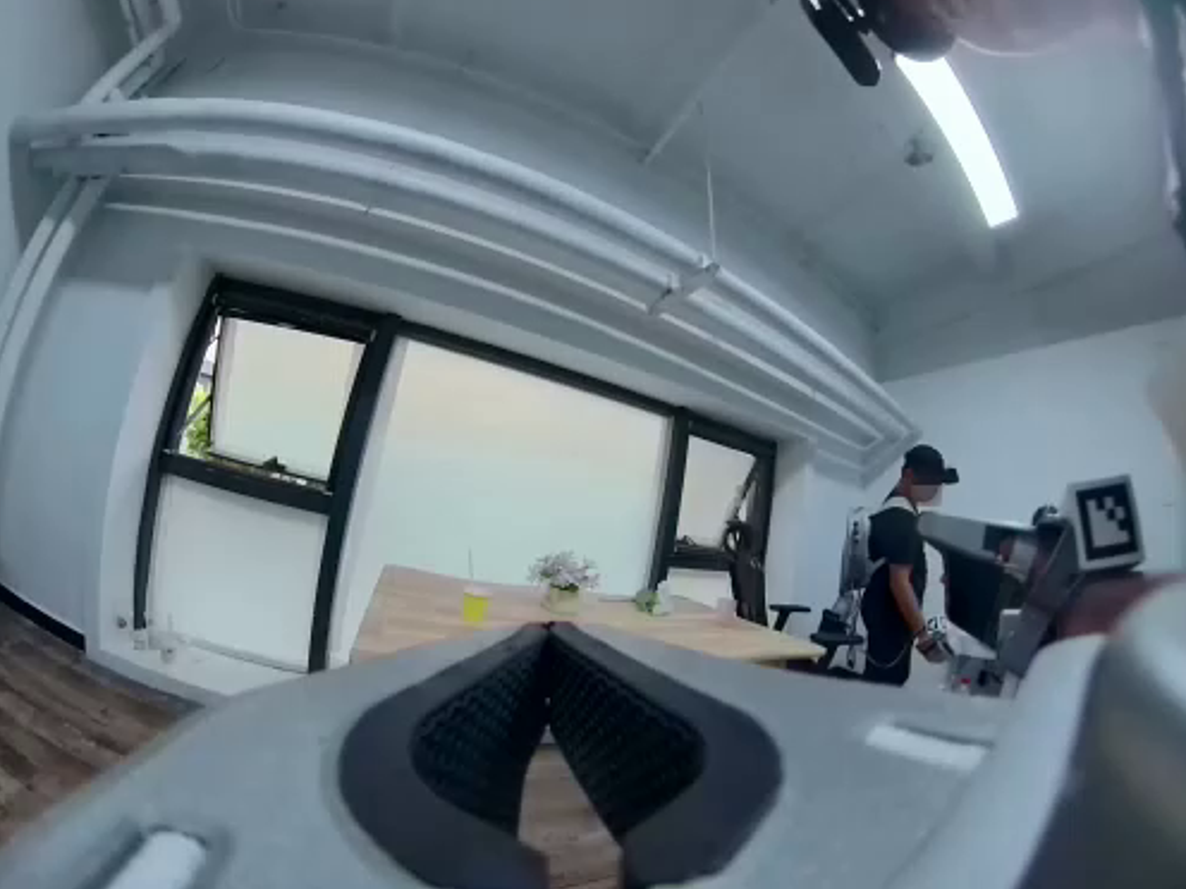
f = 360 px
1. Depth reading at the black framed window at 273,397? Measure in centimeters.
Looking through the camera, the black framed window at 273,397 is about 148.7 cm away.
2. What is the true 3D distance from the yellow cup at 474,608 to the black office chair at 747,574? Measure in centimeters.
The yellow cup at 474,608 and the black office chair at 747,574 are 117.3 cm apart.
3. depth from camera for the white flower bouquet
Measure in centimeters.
Relative to the camera, the white flower bouquet sits at a depth of 110.4 cm.
